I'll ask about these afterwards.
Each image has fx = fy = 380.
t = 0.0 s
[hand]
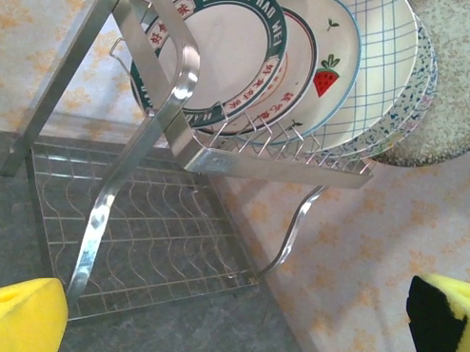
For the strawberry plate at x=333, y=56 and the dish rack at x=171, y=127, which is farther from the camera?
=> The strawberry plate
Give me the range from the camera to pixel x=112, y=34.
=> Around 57.8 centimeters
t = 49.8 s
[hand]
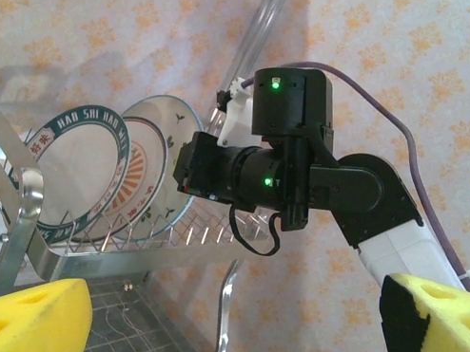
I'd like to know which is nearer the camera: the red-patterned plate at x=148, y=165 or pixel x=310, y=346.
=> The red-patterned plate at x=148, y=165
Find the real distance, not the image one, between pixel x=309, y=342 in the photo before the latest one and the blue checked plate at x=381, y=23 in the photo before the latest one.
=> Around 67.6 centimeters
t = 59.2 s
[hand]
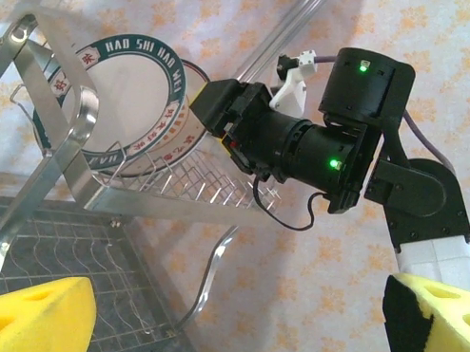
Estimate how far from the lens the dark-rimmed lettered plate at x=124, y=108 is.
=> Around 41.1 centimeters
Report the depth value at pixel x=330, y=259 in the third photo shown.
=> Around 74.0 centimeters
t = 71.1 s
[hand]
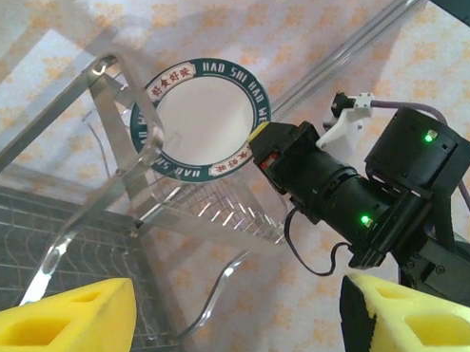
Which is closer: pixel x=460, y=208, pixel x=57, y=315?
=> Pixel x=57, y=315
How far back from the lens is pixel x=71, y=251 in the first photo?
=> Around 54.0 centimeters
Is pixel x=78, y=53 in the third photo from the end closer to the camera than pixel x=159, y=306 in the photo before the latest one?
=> Yes
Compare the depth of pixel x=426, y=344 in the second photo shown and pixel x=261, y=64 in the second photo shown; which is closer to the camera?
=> Pixel x=426, y=344 in the second photo shown
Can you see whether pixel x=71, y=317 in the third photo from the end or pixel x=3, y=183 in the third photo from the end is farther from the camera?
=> Pixel x=3, y=183 in the third photo from the end
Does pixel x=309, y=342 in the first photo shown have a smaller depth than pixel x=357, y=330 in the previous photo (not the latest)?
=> No
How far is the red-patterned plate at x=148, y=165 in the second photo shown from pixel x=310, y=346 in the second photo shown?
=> Around 52.0 centimeters
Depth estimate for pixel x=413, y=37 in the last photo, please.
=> Around 84.1 centimeters
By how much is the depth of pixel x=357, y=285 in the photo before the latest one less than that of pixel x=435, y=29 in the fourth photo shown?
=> 11.0 centimeters
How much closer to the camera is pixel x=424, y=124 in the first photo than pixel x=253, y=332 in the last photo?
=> 34.9 centimeters
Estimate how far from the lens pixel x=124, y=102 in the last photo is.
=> Around 53.2 centimeters
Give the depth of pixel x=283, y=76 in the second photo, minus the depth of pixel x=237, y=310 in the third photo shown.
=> -51.2 centimeters
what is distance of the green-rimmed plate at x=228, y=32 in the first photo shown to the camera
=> Around 39.6 centimeters
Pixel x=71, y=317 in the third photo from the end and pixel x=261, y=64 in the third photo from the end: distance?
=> Around 81.9 centimeters
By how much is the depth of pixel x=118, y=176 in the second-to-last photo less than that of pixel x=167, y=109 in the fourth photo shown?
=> 11.4 centimeters
